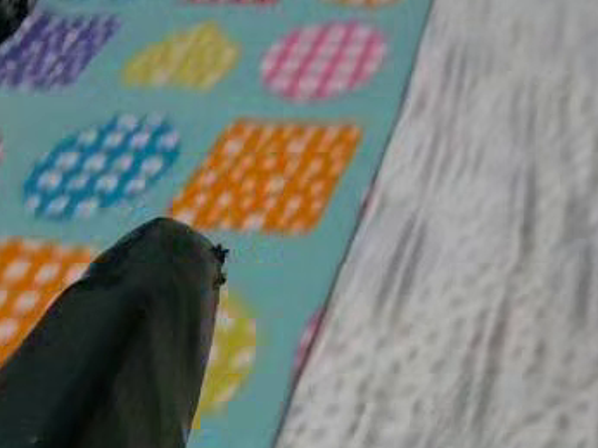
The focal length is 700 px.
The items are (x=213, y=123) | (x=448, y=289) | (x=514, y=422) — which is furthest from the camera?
(x=213, y=123)

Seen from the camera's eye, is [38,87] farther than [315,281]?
Yes

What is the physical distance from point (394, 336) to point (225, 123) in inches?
11.42

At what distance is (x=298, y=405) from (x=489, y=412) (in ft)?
0.377

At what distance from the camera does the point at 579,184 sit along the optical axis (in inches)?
19.88

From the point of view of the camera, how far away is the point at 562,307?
434mm

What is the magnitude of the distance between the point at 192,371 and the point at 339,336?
1.212 feet

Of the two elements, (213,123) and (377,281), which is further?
(213,123)

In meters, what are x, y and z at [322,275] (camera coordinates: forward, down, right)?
(0.497, 0.037, 0.017)

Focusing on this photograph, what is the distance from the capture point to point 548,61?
2.030 ft

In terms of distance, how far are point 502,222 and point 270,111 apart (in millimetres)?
253

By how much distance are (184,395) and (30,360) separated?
0.090ft

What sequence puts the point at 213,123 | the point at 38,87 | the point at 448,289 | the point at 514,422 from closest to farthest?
the point at 514,422
the point at 448,289
the point at 213,123
the point at 38,87

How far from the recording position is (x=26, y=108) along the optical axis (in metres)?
0.731

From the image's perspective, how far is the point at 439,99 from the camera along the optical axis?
0.613 meters

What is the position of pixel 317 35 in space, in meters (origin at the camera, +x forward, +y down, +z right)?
(0.725, -0.192, 0.019)

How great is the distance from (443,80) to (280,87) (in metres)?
0.154

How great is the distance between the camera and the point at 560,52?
2.046 feet

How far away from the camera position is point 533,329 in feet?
1.401

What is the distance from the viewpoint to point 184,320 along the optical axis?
90 millimetres

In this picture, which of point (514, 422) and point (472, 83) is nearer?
point (514, 422)

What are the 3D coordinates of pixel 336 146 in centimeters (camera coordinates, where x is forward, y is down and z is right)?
(59.7, -6.5, 3.2)

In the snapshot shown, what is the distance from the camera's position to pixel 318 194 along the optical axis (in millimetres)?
559
